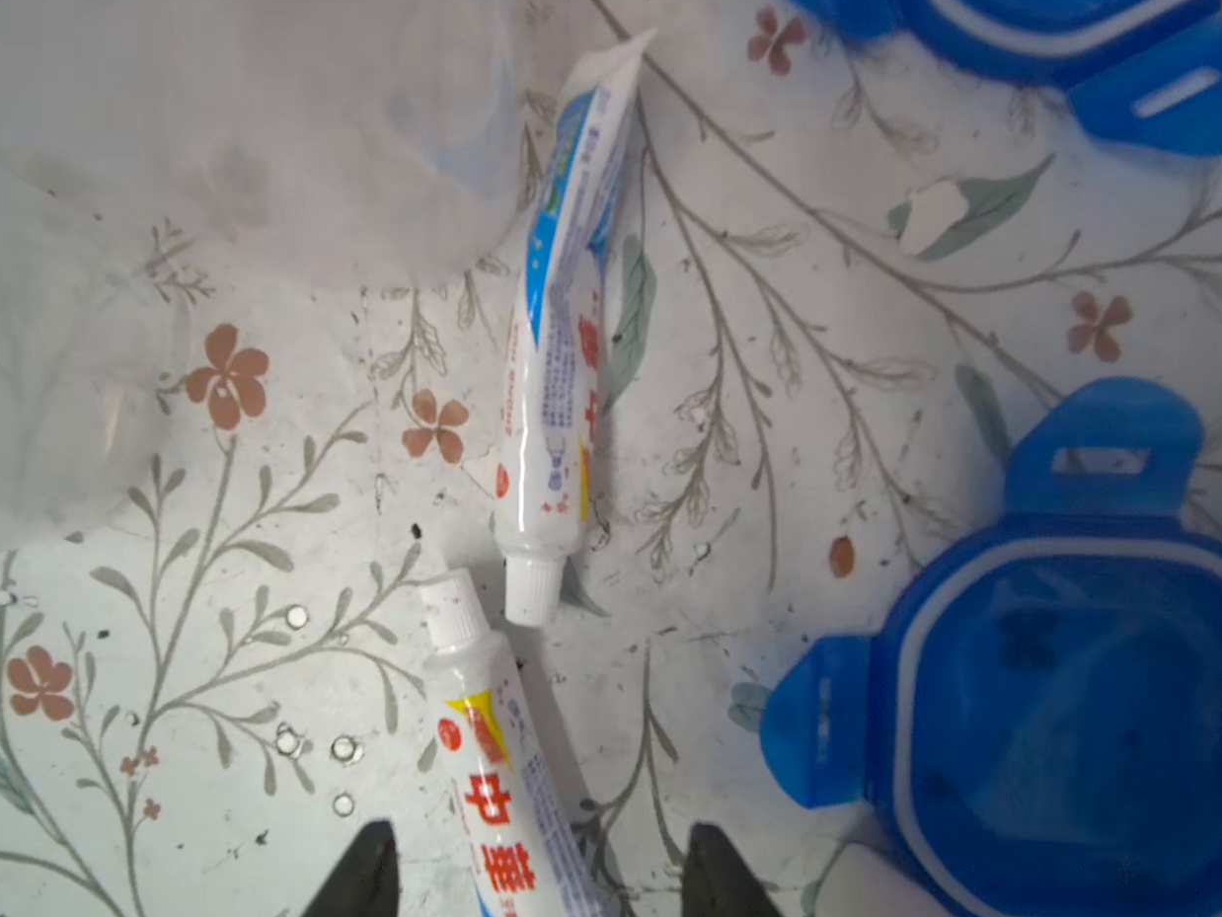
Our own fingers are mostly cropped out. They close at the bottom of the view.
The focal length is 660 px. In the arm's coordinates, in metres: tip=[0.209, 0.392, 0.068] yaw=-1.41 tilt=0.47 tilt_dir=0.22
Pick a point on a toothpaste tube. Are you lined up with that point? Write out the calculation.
Toothpaste tube: pixel (551, 404)
Spot straight below the gripper: (550, 751)
Gap right in the picture: about 0.000 m
Gap up in the picture: about 0.065 m
Picture right, in the arm's axes = (cos(yaw), sin(yaw)) = (cos(-1.41), sin(-1.41)) = (0.160, -0.987)
Picture up, in the arm's axes = (-sin(yaw), cos(yaw)) = (0.987, 0.160)
Move = gap right * picture right + gap up * picture up = 0.000 * (0.160, -0.987) + 0.065 * (0.987, 0.160) = (0.064, 0.010) m
Target = tip + move = (0.209, 0.392) + (0.064, 0.010) = (0.273, 0.402) m
Distance to move = sqrt(0.064^2 + 0.010^2) = 0.065 m
Lined up (within 0.02 m)? 0.065 >= 0.02, so no
